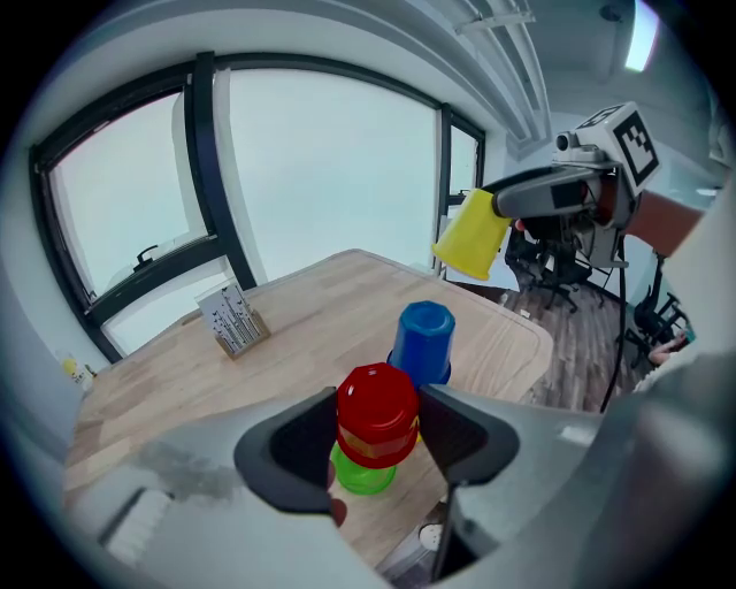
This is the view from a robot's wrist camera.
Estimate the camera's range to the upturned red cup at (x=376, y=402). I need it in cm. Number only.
8.9

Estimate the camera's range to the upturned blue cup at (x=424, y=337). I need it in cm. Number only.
13.0

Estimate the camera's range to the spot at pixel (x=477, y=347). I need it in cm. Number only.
29.0

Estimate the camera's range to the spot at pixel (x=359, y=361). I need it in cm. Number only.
28.8

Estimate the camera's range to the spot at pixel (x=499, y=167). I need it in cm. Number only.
150.2

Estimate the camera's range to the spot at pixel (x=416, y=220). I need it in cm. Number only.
143.3

